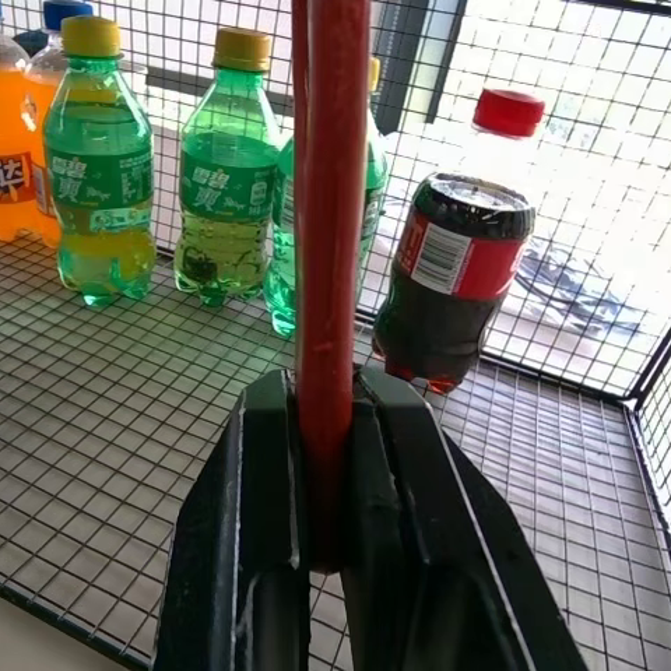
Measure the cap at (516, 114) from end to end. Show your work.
True size ≈ 2.9 cm
Edges: (476, 104), (539, 120)
Size in the image = √((539 − 476)² + (120 − 104)²) = 65 px
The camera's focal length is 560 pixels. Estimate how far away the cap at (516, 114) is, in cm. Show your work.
Depth = focal length × true size ÷ size in the image = 560 × 2.9 ÷ 65 = 25.0 cm
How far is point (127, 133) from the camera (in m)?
0.313
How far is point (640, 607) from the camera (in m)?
0.227
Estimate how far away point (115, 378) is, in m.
0.302
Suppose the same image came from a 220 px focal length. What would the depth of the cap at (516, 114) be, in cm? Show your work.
Depth = focal length × true size ÷ size in the image = 220 × 2.9 ÷ 65 = 9.8 cm
